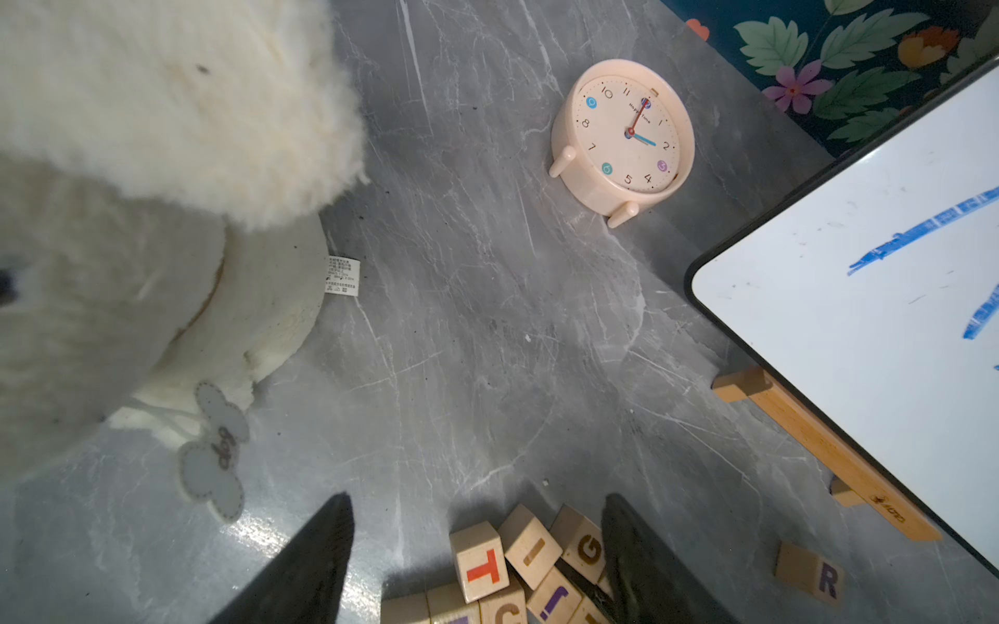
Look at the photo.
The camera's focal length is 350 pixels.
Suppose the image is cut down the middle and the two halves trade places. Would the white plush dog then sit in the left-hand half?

no

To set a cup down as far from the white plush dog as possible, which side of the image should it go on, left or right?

right

